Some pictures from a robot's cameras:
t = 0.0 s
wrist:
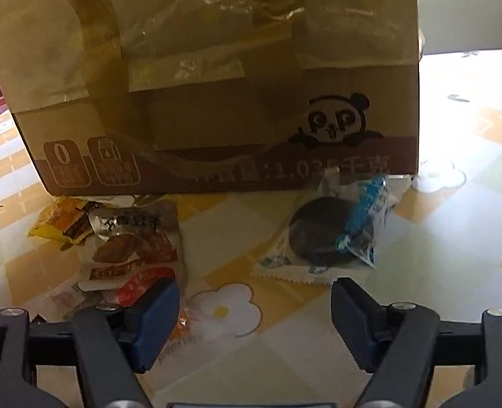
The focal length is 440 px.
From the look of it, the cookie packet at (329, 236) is 21.7 centimeters from the camera.
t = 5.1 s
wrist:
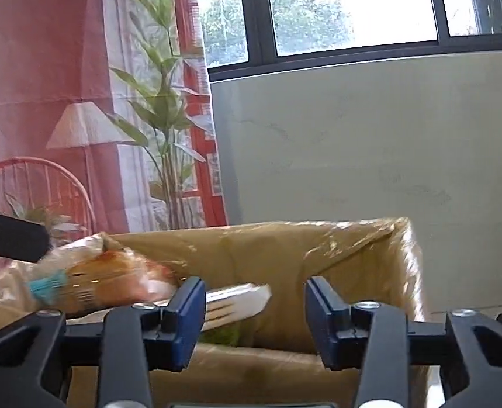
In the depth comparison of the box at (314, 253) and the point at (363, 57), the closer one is the box at (314, 253).
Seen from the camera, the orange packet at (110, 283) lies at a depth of 32.7 centimeters.
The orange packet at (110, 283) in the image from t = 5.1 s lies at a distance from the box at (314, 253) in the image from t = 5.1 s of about 16.6 centimeters.
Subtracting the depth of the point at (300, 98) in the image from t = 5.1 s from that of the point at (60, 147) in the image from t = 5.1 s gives -49.3 centimeters.
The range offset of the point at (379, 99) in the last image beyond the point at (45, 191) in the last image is 43.6 centimeters.
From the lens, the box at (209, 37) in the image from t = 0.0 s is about 23.2 centimeters away.
